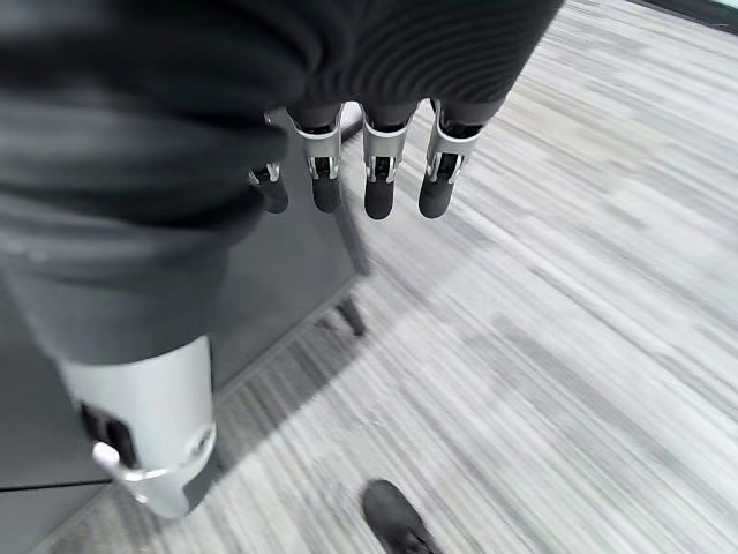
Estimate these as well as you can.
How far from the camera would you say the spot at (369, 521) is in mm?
~539 mm
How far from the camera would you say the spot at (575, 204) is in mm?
~720 mm
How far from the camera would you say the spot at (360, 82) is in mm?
~75 mm
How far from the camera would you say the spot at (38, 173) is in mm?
~51 mm
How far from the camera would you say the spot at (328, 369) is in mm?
~672 mm
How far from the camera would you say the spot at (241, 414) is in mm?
~669 mm
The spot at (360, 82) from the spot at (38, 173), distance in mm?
~58 mm
